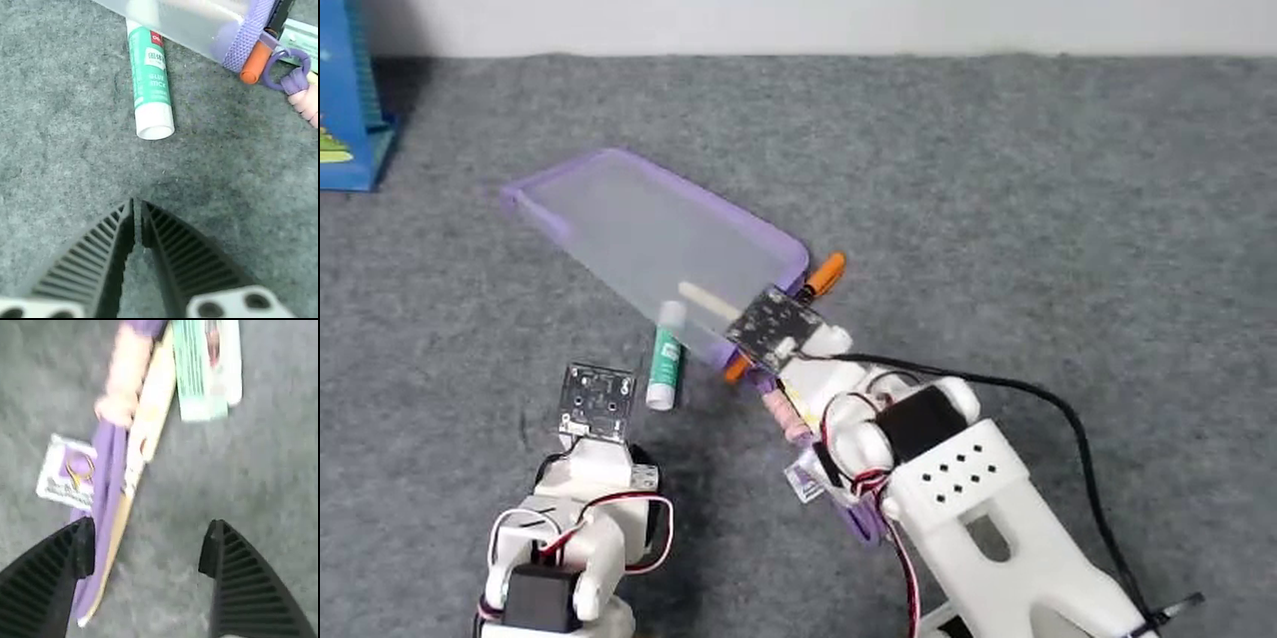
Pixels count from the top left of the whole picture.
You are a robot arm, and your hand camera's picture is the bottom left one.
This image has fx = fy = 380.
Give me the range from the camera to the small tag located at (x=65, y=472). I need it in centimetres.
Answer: 17.4cm
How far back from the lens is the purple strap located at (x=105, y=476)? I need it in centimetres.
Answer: 17.2cm
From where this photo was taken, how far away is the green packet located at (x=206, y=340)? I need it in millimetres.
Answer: 154mm
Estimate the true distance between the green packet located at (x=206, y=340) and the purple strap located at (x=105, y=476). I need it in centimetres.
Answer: 7.2cm
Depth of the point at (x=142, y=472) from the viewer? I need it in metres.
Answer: 0.183m
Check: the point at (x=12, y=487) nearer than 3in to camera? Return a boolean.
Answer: false
